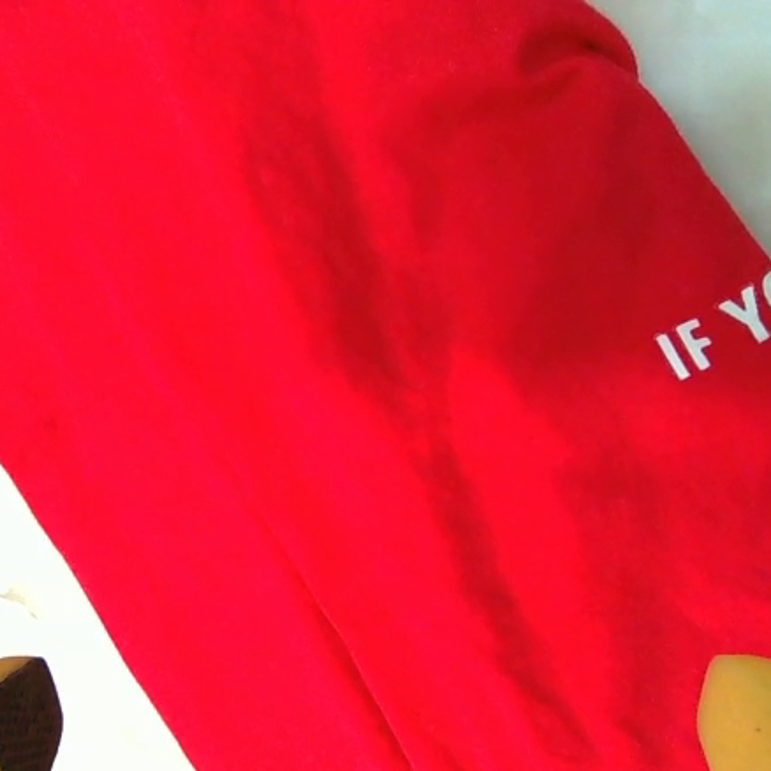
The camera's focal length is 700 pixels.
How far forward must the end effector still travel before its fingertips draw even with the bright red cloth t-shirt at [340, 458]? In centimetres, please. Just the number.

7.6

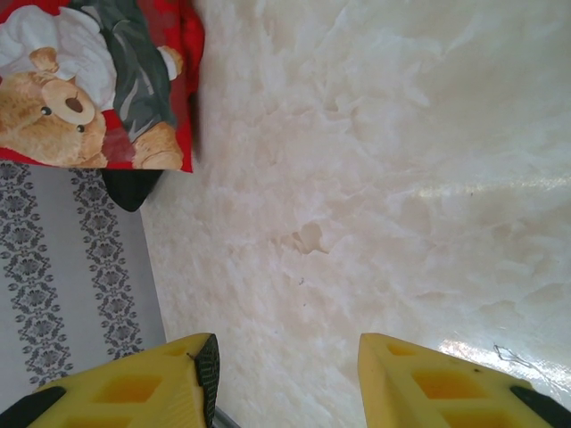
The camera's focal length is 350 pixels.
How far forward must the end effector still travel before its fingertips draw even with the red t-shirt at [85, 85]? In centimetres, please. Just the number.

31.0

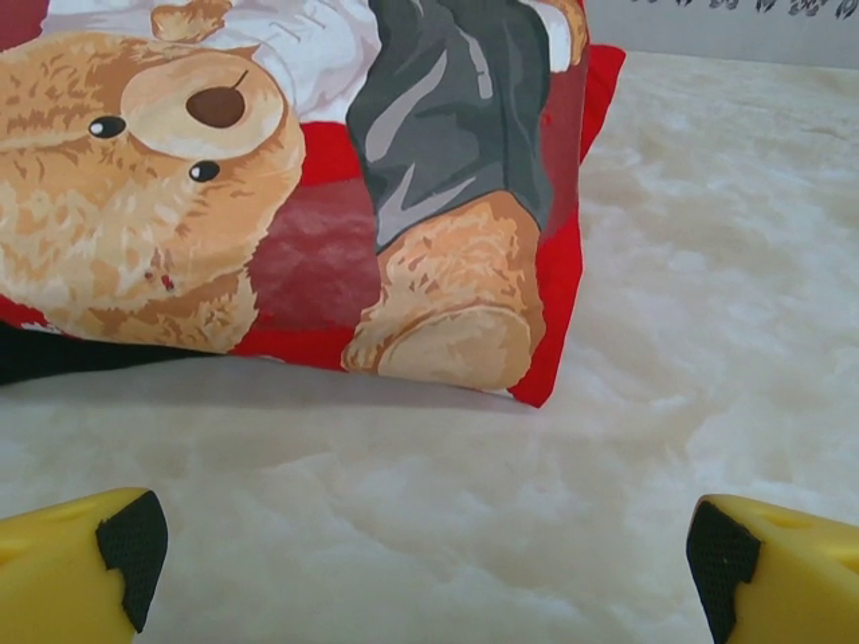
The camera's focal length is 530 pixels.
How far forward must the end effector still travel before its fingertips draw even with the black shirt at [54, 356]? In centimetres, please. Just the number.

8.4

